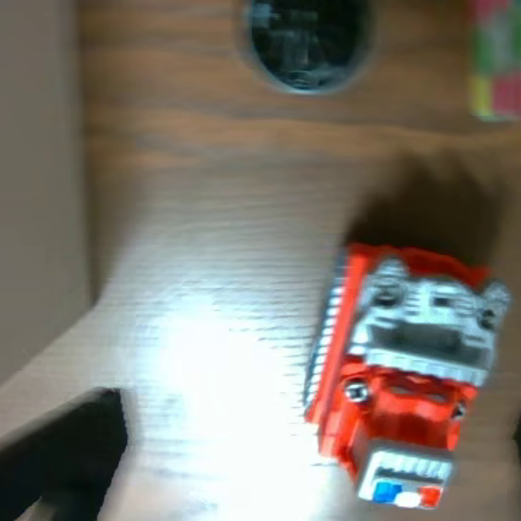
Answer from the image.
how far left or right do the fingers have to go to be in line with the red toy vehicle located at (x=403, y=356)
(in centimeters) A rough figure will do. 3 centimeters to the right
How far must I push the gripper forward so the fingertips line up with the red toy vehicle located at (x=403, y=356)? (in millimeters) 72 millimeters
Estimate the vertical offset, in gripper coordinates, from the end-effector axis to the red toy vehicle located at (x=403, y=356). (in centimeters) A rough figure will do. 3 centimeters down
